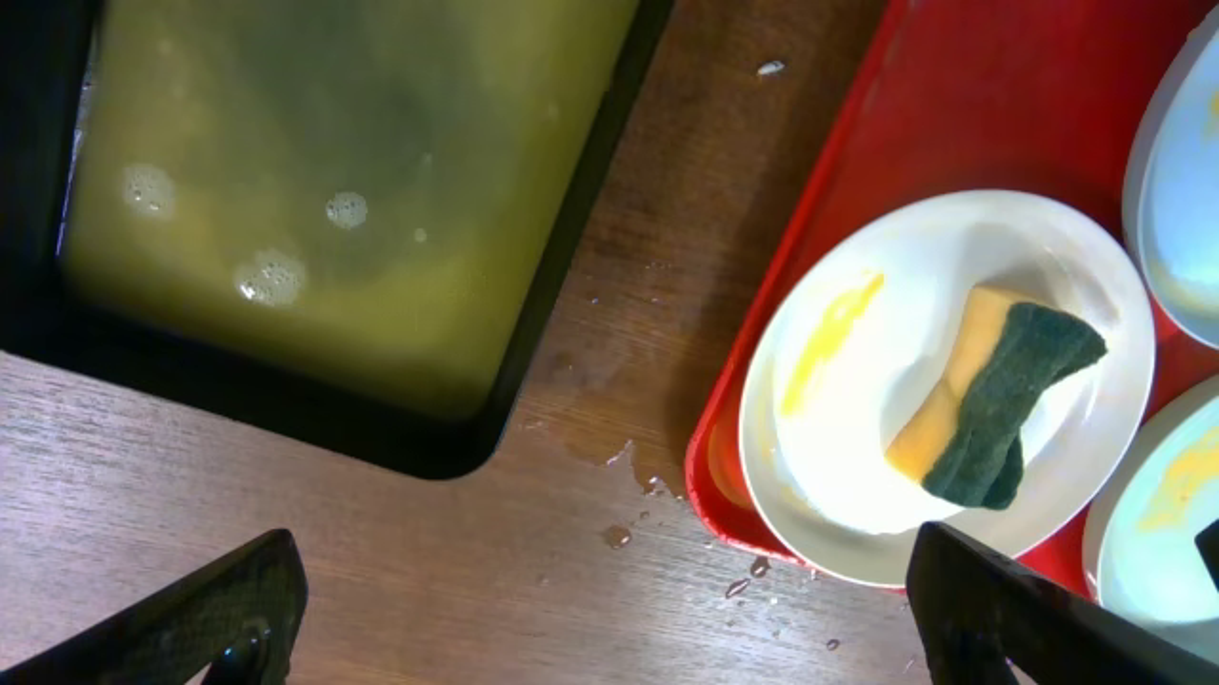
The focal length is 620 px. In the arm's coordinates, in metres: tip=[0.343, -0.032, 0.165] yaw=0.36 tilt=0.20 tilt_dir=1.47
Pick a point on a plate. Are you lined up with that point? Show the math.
Plate: pixel (1004, 238)
Going straight down, the gripper lands at: (573, 309)
Offset right in the picture ≈ 0.185 m
Offset up in the picture ≈ 0.033 m
Picture right, in the arm's axes = (cos(yaw), sin(yaw)) = (cos(0.36), sin(0.36)) = (0.936, 0.352)
Picture up, in the arm's axes = (-sin(yaw), cos(yaw)) = (-0.352, 0.936)
Move = offset right × picture right + offset up × picture up = 0.185 × (0.936, 0.352) + 0.033 × (-0.352, 0.936) = (0.162, 0.096) m
New position = tip + move = (0.343, -0.032) + (0.162, 0.096) = (0.505, 0.064) m
Length of the move = √(0.162² + 0.096²) = 0.188 m
Lined up (within 0.02 m)? 0.188 ≥ 0.02, so no
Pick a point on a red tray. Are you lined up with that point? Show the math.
Red tray: pixel (1004, 84)
Going straight down, the gripper lands at: (573, 309)
Offset right in the picture ≈ 0.175 m
Offset up in the picture ≈ 0.095 m
Picture right, in the arm's axes = (cos(yaw), sin(yaw)) = (cos(0.36), sin(0.36)) = (0.936, 0.352)
Picture up, in the arm's axes = (-sin(yaw), cos(yaw)) = (-0.352, 0.936)
Move = offset right × picture right + offset up × picture up = 0.175 × (0.936, 0.352) + 0.095 × (-0.352, 0.936) = (0.130, 0.151) m
New position = tip + move = (0.343, -0.032) + (0.130, 0.151) = (0.473, 0.119) m
Length of the move = √(0.130² + 0.151²) = 0.199 m
Lined up (within 0.02 m)? 0.199 ≥ 0.02, so no
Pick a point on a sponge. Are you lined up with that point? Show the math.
Sponge: pixel (1025, 343)
Going straight down, the gripper lands at: (573, 309)
Offset right in the picture ≈ 0.182 m
Offset up in the picture ≈ -0.007 m
Picture right, in the arm's axes = (cos(yaw), sin(yaw)) = (cos(0.36), sin(0.36)) = (0.936, 0.352)
Picture up, in the arm's axes = (-sin(yaw), cos(yaw)) = (-0.352, 0.936)
Move = offset right × picture right + offset up × picture up = 0.182 × (0.936, 0.352) + (-0.007) × (-0.352, 0.936) = (0.173, 0.058) m
New position = tip + move = (0.343, -0.032) + (0.173, 0.058) = (0.516, 0.026) m
Length of the move = √(0.173² + 0.058²) = 0.182 m
Lined up (within 0.02 m)? 0.182 ≥ 0.02, so no
